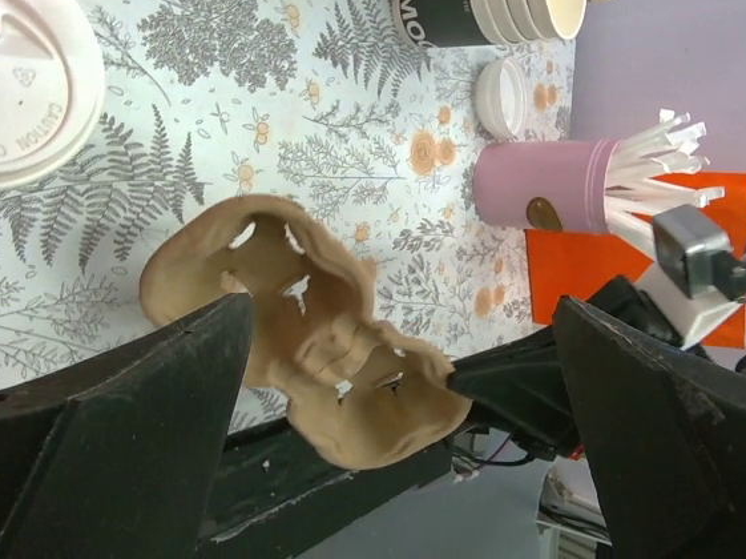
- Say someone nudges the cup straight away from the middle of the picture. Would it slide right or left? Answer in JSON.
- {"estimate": "right"}
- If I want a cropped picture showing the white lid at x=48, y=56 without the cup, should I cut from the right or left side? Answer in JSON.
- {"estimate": "right"}
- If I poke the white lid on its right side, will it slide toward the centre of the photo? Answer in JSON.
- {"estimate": "no"}
